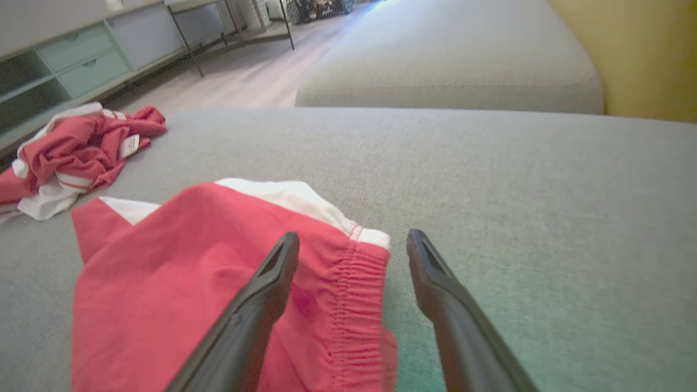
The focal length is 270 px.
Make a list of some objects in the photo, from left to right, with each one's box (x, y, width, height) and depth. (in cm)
- red and white cloth: [0, 102, 167, 118], 29.8 cm
- grey sofa cushion: [0, 109, 697, 282], 15.6 cm
- grey drawer cabinet: [38, 24, 75, 48], 148.5 cm
- grey drawer cabinet: [59, 51, 70, 46], 159.8 cm
- red and white cloth: [72, 179, 325, 213], 14.6 cm
- grey drawer cabinet: [107, 3, 76, 67], 187.0 cm
- grey sofa cushion: [296, 0, 307, 114], 44.0 cm

